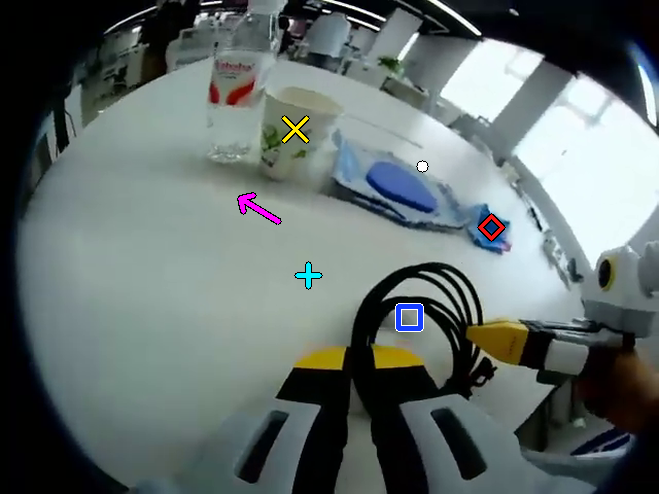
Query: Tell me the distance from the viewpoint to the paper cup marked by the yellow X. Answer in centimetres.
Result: 15.2 cm
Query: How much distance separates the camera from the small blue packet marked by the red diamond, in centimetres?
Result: 33.9 cm
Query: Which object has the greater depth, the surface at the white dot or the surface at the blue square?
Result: the surface at the white dot
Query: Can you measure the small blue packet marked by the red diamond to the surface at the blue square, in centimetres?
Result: 28.4 cm
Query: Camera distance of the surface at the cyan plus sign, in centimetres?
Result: 15.8 cm
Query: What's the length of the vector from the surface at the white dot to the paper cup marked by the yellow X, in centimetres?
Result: 30.1 cm
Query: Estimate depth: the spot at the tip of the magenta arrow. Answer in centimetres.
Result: 16.9 cm
